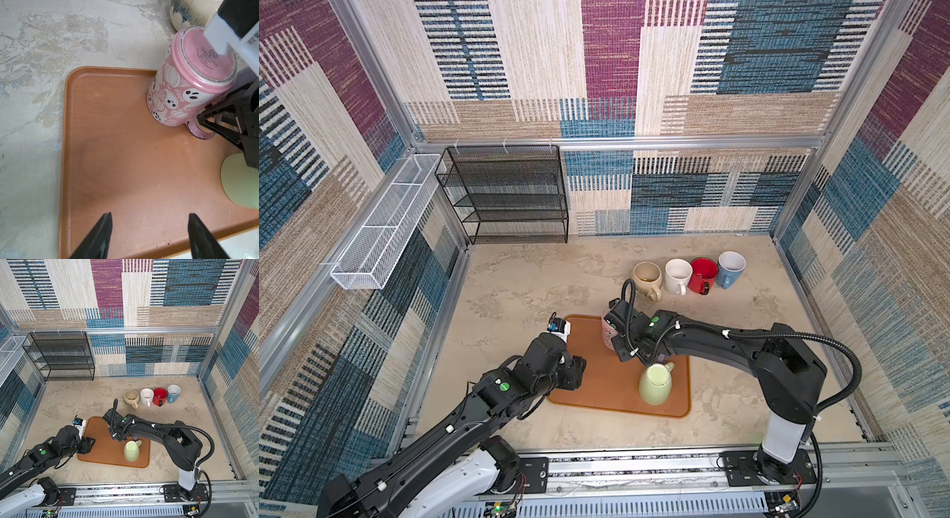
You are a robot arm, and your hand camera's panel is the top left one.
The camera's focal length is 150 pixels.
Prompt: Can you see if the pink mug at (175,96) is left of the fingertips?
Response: No.

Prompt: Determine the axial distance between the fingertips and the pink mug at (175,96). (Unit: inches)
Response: 4.6 inches.

